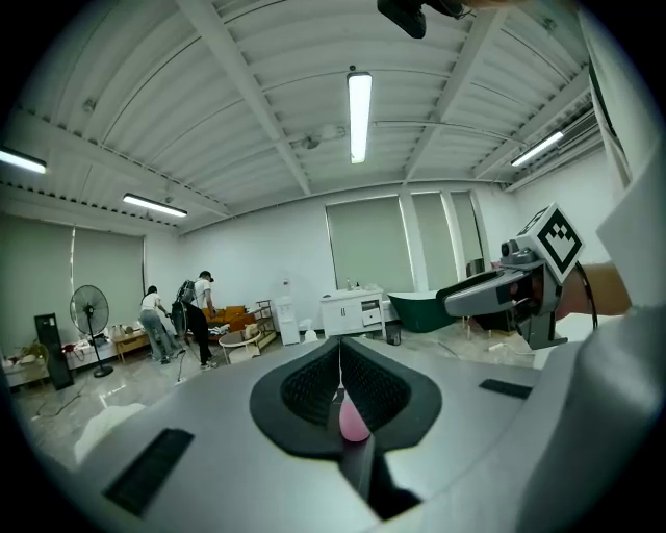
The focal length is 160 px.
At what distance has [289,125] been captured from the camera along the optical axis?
140.5cm

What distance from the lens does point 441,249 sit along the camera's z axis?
2903mm

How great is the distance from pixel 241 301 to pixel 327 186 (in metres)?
2.958

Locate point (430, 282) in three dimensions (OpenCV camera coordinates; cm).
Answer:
(193.3, 36.6, 288.0)

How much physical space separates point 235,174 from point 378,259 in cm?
293.6

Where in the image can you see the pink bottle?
(352,419)

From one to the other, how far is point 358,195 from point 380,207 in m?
0.520

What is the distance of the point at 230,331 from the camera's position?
2403mm

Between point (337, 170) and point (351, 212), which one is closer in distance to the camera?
point (337, 170)

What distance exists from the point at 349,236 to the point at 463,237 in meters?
2.613

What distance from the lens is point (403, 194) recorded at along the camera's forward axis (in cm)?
292.6

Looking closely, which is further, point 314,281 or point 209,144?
point 314,281

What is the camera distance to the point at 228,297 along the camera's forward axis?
3.087m

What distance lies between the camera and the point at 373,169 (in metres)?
2.534

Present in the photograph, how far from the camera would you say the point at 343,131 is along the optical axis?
53.59 inches

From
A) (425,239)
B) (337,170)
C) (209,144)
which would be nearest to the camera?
(209,144)

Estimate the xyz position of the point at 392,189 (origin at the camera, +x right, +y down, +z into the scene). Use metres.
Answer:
(1.221, -1.574, 3.009)

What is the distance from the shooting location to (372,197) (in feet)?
10.006
